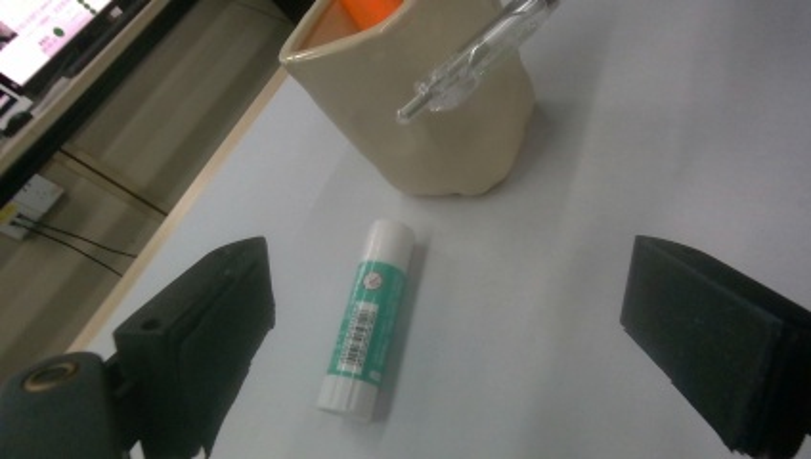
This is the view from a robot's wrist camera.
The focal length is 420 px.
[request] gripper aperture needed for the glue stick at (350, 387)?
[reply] 2.3 centimeters.
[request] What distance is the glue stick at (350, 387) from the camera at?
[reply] 17.6 centimeters.
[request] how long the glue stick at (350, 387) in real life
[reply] 9.5 centimeters.
